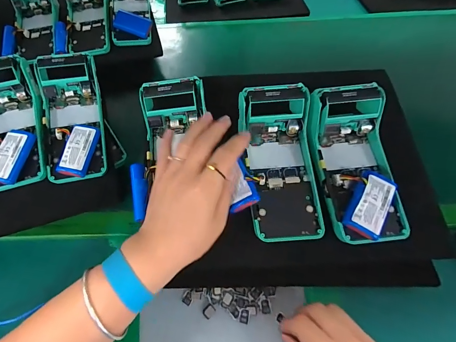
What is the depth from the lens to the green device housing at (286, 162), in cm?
32.6
